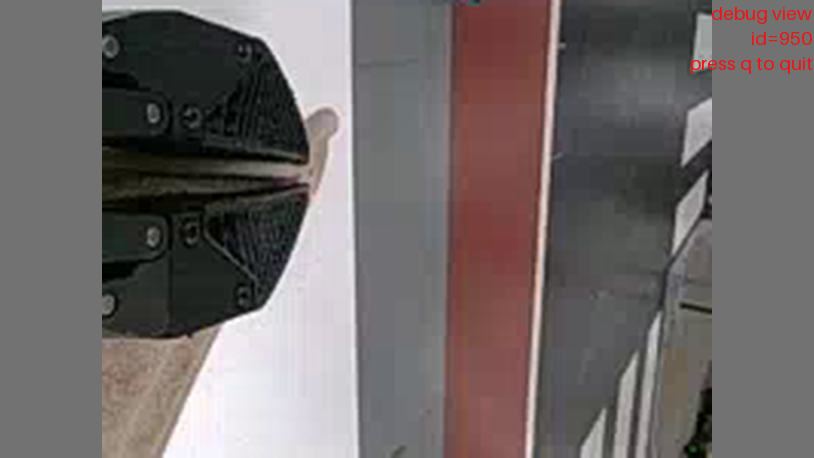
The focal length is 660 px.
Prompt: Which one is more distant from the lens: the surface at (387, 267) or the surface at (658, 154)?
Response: the surface at (658, 154)

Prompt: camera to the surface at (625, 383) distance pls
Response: 5.30 m

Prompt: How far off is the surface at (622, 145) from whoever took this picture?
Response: 4.08 m

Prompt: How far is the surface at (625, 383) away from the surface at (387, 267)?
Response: 3.95 m

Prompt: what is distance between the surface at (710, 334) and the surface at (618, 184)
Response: 6.58 m

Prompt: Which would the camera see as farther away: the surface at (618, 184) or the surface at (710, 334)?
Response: the surface at (710, 334)

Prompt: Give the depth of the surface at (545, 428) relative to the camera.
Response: 3.70 m

